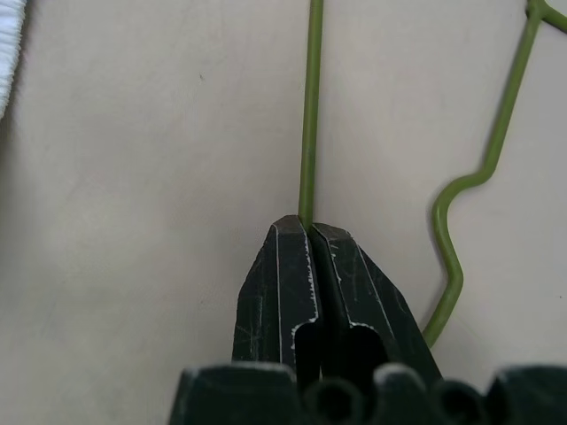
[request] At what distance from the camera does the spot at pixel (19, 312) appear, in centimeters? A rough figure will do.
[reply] 9 cm from the camera.
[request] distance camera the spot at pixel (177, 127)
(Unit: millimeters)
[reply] 103 mm.
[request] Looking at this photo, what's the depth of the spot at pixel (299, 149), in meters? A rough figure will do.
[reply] It's 0.11 m away.
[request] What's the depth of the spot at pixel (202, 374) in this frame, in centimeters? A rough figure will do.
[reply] Roughly 5 cm from the viewpoint.
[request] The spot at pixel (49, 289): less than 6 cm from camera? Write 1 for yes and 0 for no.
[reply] 0
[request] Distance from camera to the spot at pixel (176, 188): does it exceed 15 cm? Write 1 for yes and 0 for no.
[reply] 0
